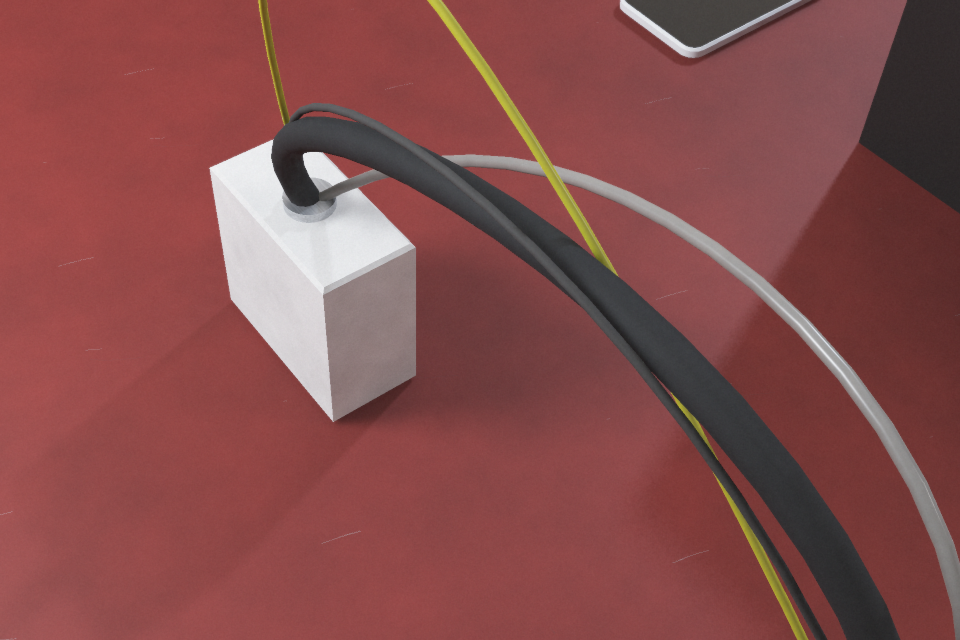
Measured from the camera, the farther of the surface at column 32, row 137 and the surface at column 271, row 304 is the surface at column 32, row 137.
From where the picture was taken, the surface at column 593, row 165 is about 30.8 inches away.
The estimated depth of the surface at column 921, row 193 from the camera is 30.6 inches.
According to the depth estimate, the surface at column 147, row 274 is 28.0 inches from the camera.
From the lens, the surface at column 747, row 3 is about 34.6 inches away.
